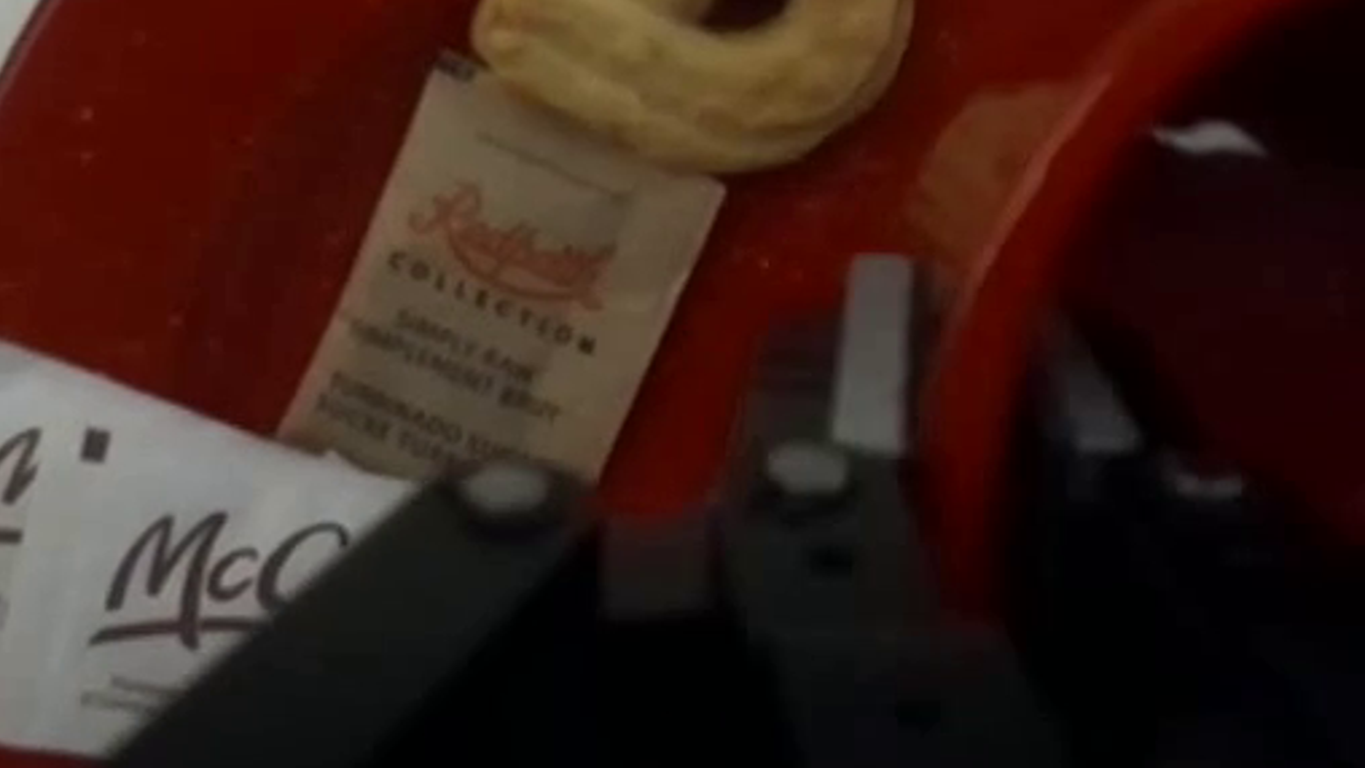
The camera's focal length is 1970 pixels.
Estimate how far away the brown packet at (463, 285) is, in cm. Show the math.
Physical span: about 4.2 cm
Endpoints: (363, 241), (649, 366)
Span in the image = sqrt((649 - 363)^2 + (366 - 241)^2) = 312 px
Distance = focal length * physical span / span in the image = 1970 * 4.2 / 312 = 26.5 cm
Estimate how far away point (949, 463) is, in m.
0.14
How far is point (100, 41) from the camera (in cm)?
25.6
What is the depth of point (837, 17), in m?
0.25
